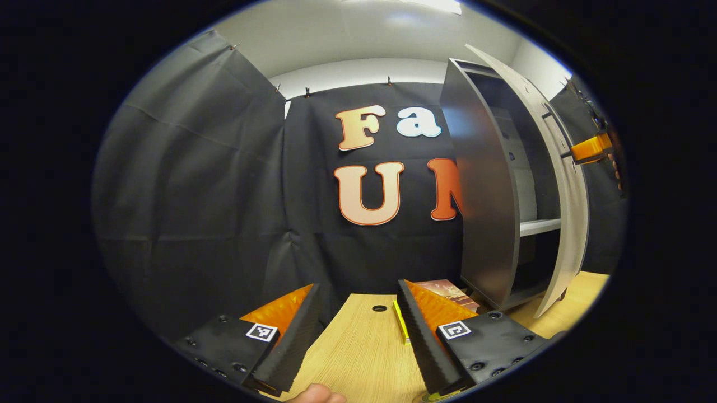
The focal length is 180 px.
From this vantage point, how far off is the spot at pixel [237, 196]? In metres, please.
Roughly 0.562 metres
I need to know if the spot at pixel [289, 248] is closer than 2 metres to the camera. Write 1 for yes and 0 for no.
1
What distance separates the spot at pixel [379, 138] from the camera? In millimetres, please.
Roughly 825 millimetres
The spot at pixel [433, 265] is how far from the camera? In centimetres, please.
Roughly 70.5 centimetres
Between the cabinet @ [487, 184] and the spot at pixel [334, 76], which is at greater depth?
The spot at pixel [334, 76]
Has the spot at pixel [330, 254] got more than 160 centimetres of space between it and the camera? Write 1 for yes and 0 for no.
0
